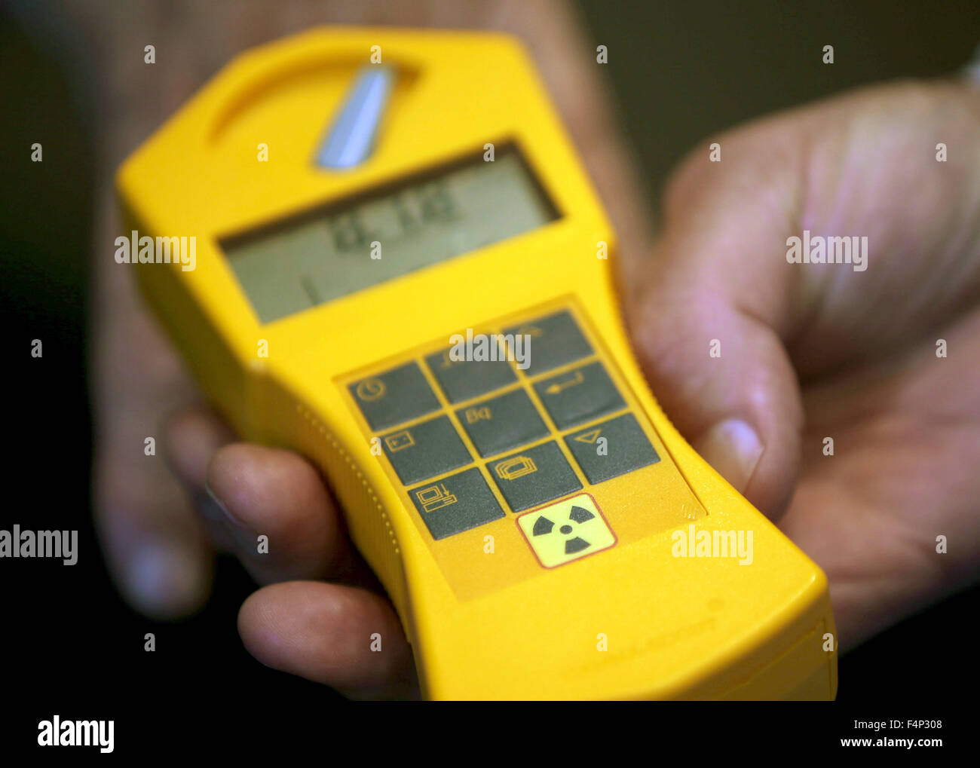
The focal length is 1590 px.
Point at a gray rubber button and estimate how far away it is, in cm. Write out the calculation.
Position in the image: (456, 503)
Endpoints: (415, 507), (496, 499)
Apparent span = sqrt((496 - 415)^2 + (507 - 499)^2) = 81 px
True span ≈ 1.3 cm
Depth = focal length * true span / apparent span = 1590 * 1.3 / 81 = 25.5 cm
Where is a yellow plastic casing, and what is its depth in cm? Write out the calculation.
Position in the image: (417, 316)
Endpoints: (215, 77), (711, 693)
Apparent span = sqrt((711 - 215)^2 + (693 - 77)^2) = 791 px
True span ≈ 13.6 cm
Depth = focal length * true span / apparent span = 1590 * 13.6 / 791 = 27.3 cm
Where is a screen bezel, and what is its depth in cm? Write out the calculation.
Position in the image: (381, 194)
Endpoints: (225, 258), (539, 176)
Apparent span = sqrt((539 - 225)^2 + (258 - 176)^2) = 325 px
True span ≈ 6.0 cm
Depth = focal length * true span / apparent span = 1590 * 6.0 / 325 = 29.4 cm
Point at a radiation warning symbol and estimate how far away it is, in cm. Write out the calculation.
Position in the image: (565, 530)
Endpoints: (525, 535), (607, 526)
Apparent span = sqrt((607 - 525)^2 + (535 - 526)^2) = 82 px
True span ≈ 1.3 cm
Depth = focal length * true span / apparent span = 1590 * 1.3 / 82 = 25.2 cm
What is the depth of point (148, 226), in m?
0.291
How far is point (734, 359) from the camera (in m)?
0.269
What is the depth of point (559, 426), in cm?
26.4
